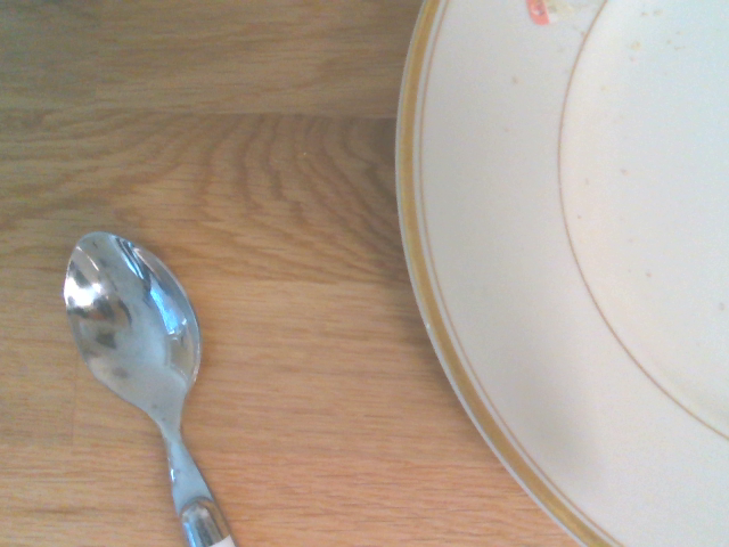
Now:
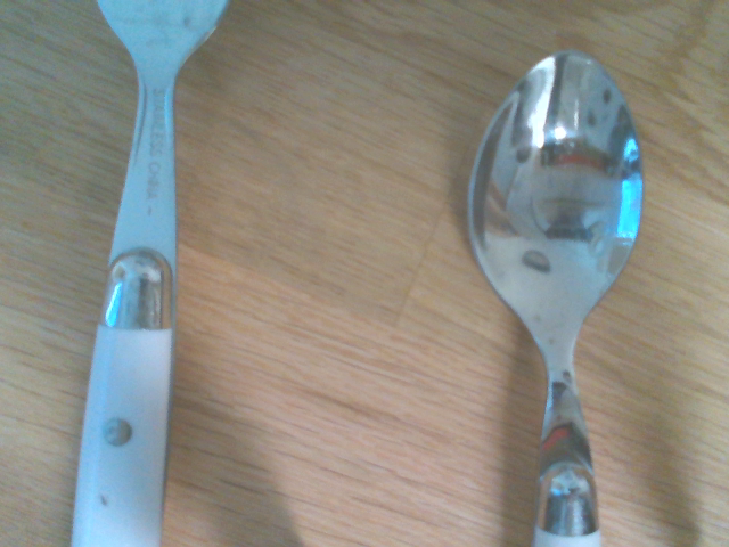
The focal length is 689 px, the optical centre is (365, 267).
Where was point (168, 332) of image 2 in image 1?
out of view
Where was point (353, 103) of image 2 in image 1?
out of view
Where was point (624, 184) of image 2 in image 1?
[157, 303]
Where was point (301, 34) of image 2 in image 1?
out of view
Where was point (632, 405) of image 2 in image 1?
[253, 439]
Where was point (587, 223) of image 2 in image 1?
[142, 338]
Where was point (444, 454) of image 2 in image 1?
[135, 521]
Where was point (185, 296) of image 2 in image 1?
out of view
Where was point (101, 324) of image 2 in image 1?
out of view
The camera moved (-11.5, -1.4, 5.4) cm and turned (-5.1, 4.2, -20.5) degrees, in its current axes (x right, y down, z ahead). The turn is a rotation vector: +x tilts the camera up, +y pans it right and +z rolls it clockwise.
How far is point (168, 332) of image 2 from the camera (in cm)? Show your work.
Match in image 1: out of view, so can't triangulate
Depth ≈ 12.7 cm
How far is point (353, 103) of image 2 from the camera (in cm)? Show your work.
Match in image 1: out of view, so can't triangulate
Depth ≈ 14.2 cm
